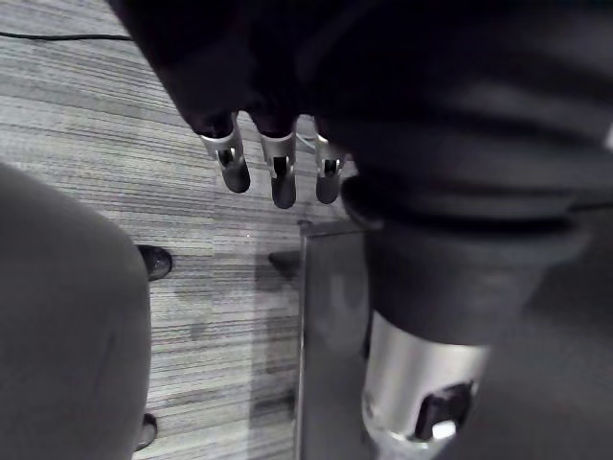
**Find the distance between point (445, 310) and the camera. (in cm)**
8.6

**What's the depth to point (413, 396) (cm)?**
10.3

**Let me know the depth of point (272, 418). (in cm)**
64.7

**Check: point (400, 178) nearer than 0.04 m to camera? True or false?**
false

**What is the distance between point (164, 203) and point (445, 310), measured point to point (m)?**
0.555

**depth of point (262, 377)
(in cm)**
63.3

